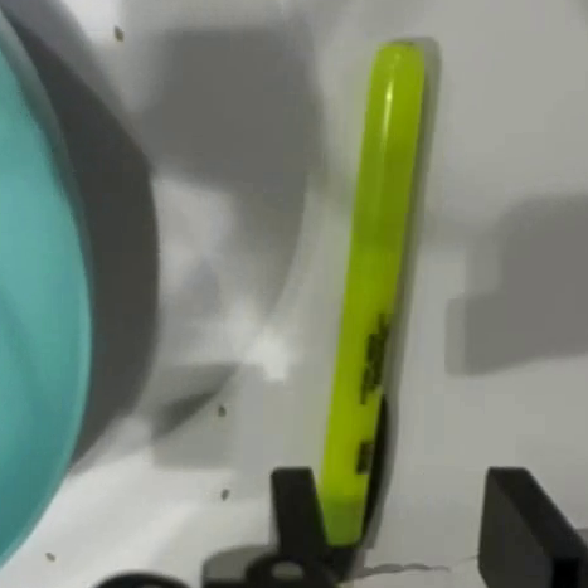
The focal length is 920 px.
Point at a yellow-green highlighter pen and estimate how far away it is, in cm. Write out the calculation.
Pixel: (373, 287)
Edges: (338, 548), (404, 41)
Size in the image = √((404 - 338)² + (548 - 41)²) = 511 px
Actual size ≈ 13.0 cm
Depth = focal length × actual size / size in the image = 920 × 13.0 / 511 = 23.4 cm
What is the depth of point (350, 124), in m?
0.21
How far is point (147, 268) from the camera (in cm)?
22.8
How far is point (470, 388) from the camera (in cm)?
24.5
